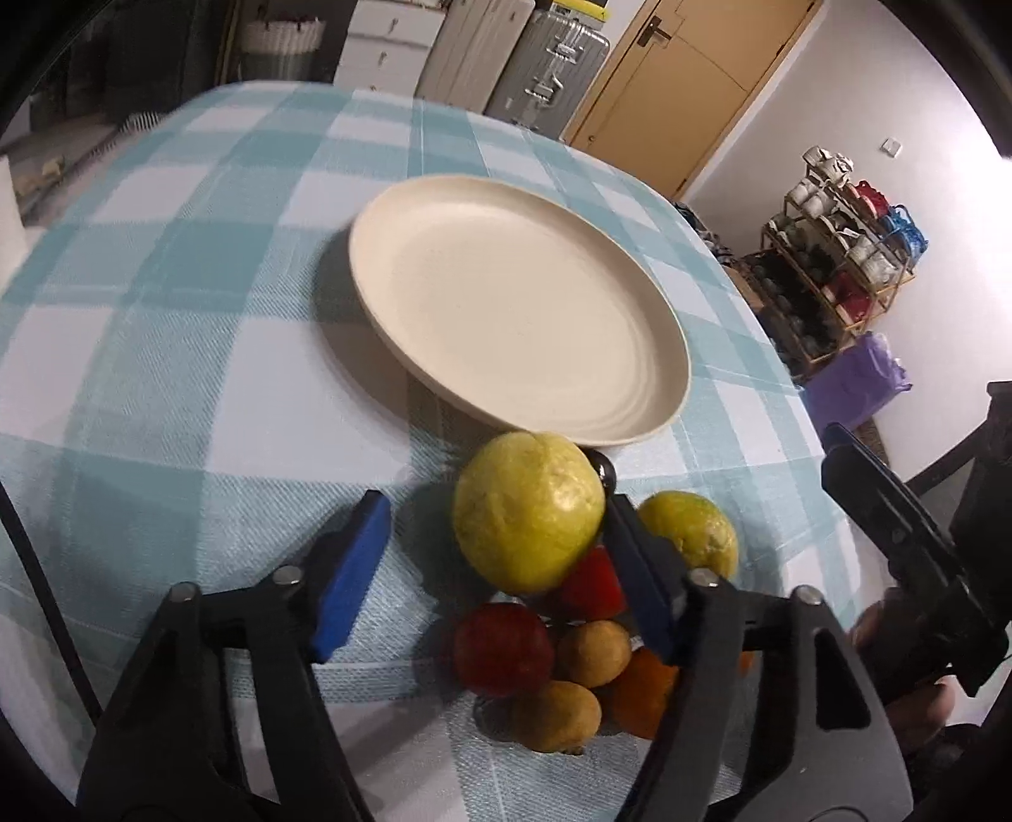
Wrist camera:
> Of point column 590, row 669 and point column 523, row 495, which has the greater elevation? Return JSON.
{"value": "point column 523, row 495"}
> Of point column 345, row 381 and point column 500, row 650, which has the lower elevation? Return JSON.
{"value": "point column 345, row 381"}
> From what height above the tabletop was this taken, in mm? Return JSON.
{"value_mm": 131}
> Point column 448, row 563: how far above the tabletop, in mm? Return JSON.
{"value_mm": 0}
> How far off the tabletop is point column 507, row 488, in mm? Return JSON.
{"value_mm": 41}
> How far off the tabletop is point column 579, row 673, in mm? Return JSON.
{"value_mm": 17}
